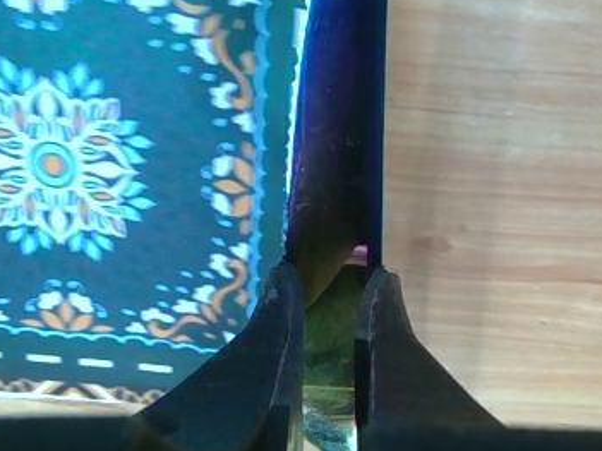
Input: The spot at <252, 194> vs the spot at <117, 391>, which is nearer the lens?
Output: The spot at <252, 194>.
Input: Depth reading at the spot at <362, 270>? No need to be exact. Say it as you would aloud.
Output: Fourteen centimetres.
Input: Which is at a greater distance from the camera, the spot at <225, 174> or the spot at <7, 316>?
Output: The spot at <7, 316>.
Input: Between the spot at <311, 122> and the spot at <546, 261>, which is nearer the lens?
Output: The spot at <311, 122>.
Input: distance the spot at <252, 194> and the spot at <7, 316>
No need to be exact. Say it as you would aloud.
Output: Eight centimetres.
